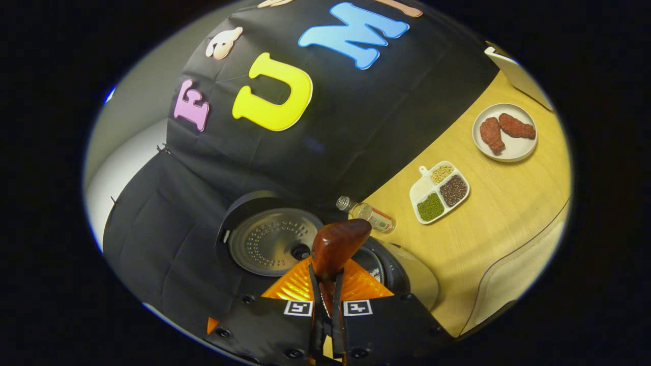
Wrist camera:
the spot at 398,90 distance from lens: 43.9 cm
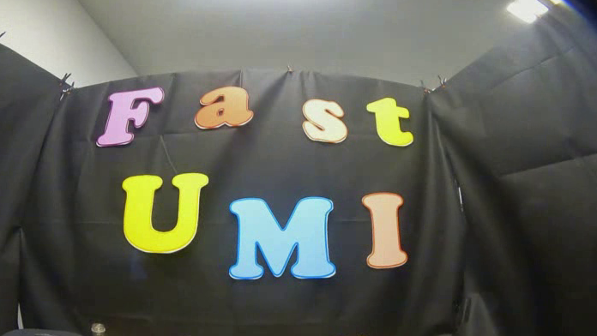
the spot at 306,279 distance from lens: 87.2 cm
